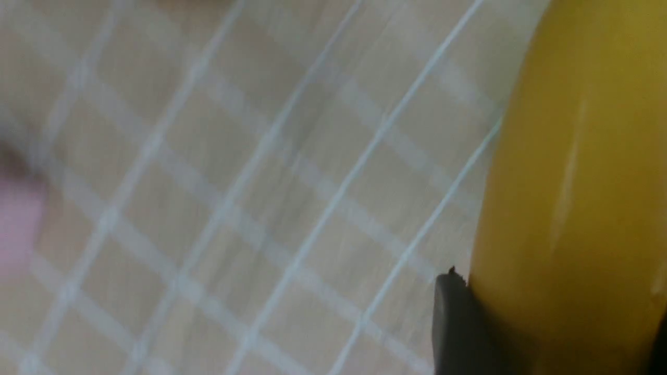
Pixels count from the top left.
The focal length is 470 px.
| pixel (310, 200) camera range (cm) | 23.1 |
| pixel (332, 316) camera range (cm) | 23.6 |
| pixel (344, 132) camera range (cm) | 22.7 |
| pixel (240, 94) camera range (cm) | 22.9 |
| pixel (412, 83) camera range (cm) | 22.6 |
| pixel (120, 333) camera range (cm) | 24.0 |
